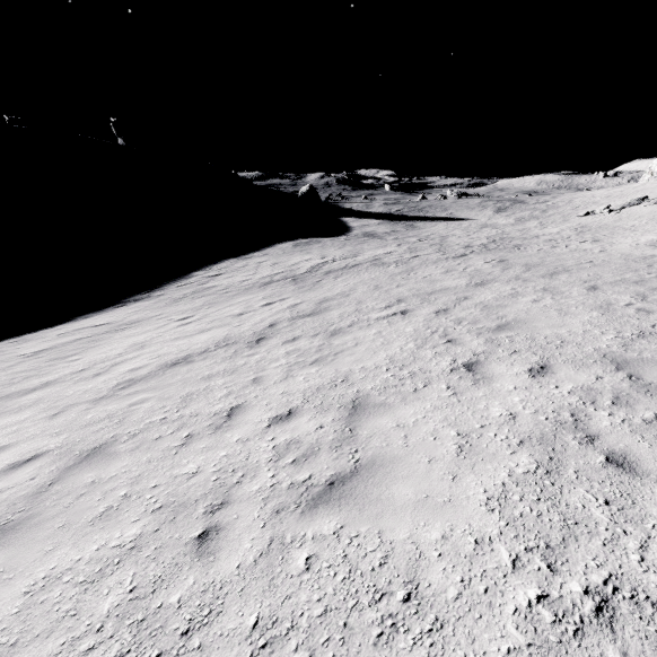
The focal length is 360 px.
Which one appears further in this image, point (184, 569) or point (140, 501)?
point (140, 501)

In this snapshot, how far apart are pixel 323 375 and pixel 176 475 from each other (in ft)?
10.5

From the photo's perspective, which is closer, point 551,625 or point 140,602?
point 551,625

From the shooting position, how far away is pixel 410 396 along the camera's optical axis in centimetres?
567

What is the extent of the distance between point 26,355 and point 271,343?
928 cm

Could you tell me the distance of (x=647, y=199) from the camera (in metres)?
28.2

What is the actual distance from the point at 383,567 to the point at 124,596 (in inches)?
85.3

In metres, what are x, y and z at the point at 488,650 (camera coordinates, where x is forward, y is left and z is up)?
(2.26, -0.99, -1.99)

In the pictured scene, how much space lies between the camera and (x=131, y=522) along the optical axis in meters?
3.93

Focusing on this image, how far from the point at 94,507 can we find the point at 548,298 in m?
10.4

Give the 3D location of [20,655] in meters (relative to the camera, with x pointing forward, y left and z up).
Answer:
(2.70, 2.25, -2.39)

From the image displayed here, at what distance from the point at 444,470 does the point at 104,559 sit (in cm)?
347

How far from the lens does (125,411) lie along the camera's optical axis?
23.1 feet

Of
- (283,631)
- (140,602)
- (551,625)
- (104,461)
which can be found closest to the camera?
(551,625)

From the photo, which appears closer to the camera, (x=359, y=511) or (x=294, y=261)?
(x=359, y=511)

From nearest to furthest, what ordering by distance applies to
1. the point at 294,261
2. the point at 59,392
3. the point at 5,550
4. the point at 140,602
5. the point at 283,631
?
the point at 283,631, the point at 140,602, the point at 5,550, the point at 59,392, the point at 294,261

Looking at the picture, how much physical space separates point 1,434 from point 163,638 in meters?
6.65

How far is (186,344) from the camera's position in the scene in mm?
11040

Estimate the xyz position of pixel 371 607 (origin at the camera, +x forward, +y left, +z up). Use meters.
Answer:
(2.64, -0.32, -2.01)

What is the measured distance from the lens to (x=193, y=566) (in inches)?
129

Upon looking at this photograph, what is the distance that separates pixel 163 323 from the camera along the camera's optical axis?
1444cm

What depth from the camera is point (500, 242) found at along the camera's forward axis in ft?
73.5

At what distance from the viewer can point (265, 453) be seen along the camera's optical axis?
487 cm
